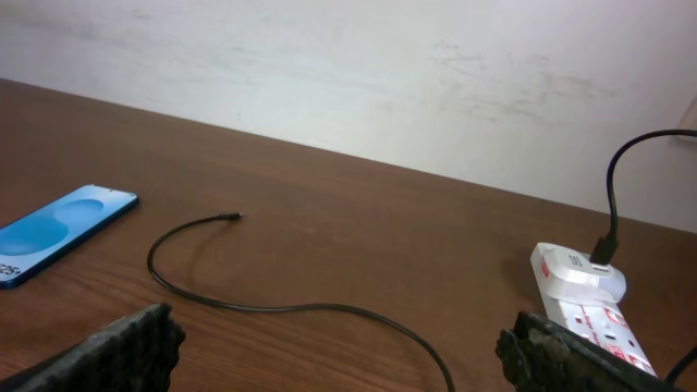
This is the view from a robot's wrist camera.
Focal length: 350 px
Prompt: How far must you still advance to be level with the phone at (39,237)?
A. 12.0 cm
B. 38.8 cm
C. 21.6 cm
D. 6.7 cm
Response: C

Prompt: Relative to my fingertips, how far to the side is the phone at (39,237)?
A. right 29.6 cm
B. left 29.6 cm
Response: B

